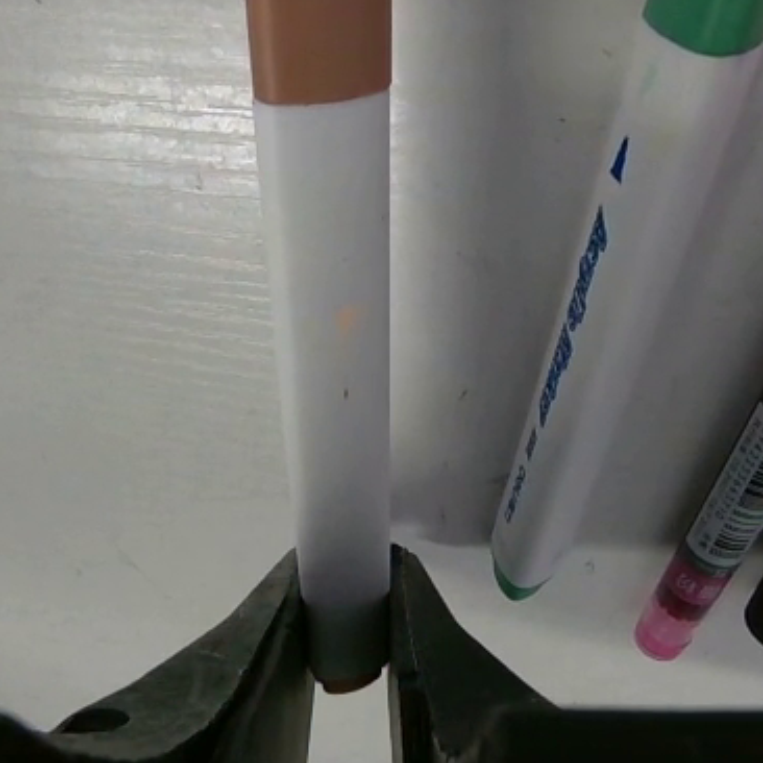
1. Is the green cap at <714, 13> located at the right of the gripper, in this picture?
yes
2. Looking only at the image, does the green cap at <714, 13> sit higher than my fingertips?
yes
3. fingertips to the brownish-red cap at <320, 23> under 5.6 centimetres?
no
